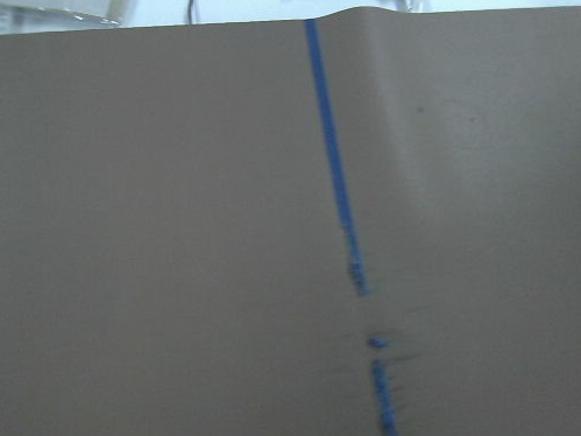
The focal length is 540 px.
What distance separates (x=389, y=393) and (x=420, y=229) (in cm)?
12.5

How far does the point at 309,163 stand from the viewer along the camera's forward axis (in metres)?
0.435

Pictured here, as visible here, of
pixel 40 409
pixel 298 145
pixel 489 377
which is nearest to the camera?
pixel 40 409

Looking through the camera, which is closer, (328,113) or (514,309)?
(514,309)

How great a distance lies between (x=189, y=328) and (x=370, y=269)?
13.9 centimetres

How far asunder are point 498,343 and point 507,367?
0.67 inches

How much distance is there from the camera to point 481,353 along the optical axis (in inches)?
15.13

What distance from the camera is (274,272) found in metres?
0.398

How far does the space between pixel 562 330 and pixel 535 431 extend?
7.5cm

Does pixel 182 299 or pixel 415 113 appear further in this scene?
pixel 415 113

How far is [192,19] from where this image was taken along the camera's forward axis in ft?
2.020

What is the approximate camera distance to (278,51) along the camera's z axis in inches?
18.74

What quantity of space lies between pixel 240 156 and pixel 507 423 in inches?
10.68

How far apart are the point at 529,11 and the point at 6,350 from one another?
52.3 centimetres

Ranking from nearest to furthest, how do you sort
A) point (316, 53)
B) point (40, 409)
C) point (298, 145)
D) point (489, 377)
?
1. point (40, 409)
2. point (489, 377)
3. point (298, 145)
4. point (316, 53)

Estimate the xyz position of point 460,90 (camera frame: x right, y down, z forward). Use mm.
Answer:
(145, -109, 471)

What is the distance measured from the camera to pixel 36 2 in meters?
0.595

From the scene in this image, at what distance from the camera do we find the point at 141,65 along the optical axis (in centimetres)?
46.3

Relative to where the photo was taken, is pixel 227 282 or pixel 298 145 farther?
pixel 298 145

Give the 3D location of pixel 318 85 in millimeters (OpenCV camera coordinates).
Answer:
(24, -113, 465)

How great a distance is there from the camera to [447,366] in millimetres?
380

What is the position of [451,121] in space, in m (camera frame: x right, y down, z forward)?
(0.134, -0.080, 0.458)

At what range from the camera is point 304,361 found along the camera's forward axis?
1.230 ft
